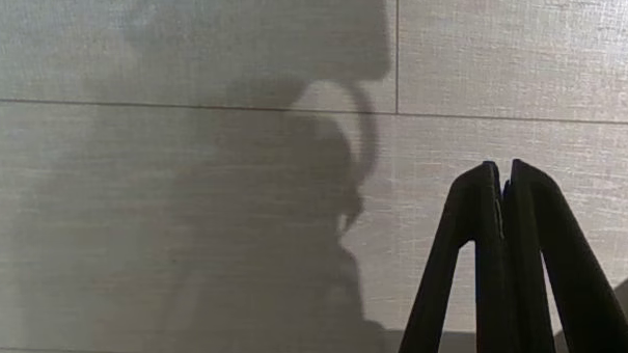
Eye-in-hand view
The point at (260,220) appears at a camera distance of 18.8 in.
The image puts the point at (20,93) at a depth of 18.8 in.
The camera is separated from the point at (269,77) by 17.2 in.
Of the point at (338,325) and the point at (514,108), the one nearer the lens is the point at (514,108).
The estimated distance from the point at (247,328) to the point at (136,92) is 7.3 in.
From the viewpoint of this photo, the point at (247,328) is 20.2 in away.
The distance from the point at (260,220) to the point at (514,108) is 7.4 in.
